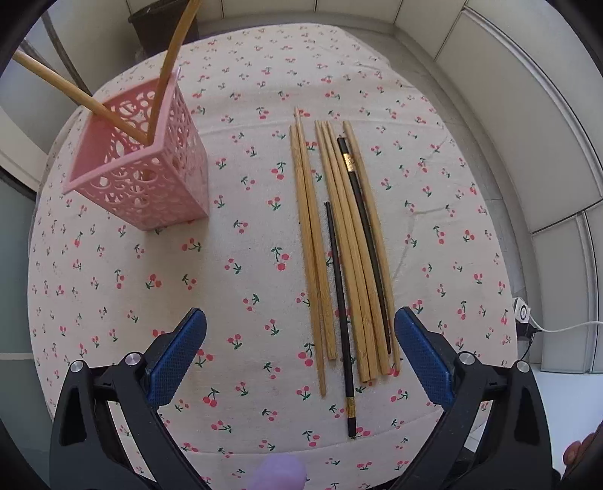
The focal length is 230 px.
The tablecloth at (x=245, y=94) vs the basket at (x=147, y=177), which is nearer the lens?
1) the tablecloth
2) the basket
2) the basket

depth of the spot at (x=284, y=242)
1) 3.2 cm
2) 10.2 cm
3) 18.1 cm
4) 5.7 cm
3) 18.1 cm

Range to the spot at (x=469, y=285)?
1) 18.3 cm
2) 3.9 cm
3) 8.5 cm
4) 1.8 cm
1) 18.3 cm

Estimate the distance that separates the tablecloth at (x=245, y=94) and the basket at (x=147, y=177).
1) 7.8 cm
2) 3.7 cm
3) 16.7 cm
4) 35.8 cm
3) 16.7 cm

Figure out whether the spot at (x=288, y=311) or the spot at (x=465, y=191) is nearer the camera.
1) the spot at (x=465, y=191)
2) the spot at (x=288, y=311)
2) the spot at (x=288, y=311)

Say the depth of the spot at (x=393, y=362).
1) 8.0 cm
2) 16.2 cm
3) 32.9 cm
2) 16.2 cm

